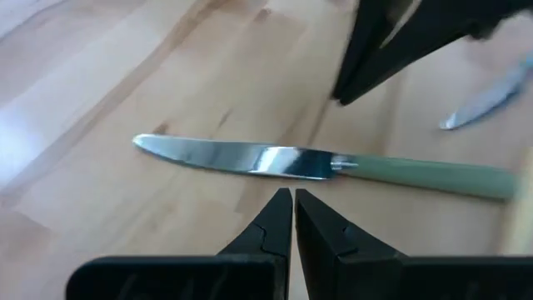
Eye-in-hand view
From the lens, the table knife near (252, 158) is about 6 inches away.
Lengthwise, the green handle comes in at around 4 inches.
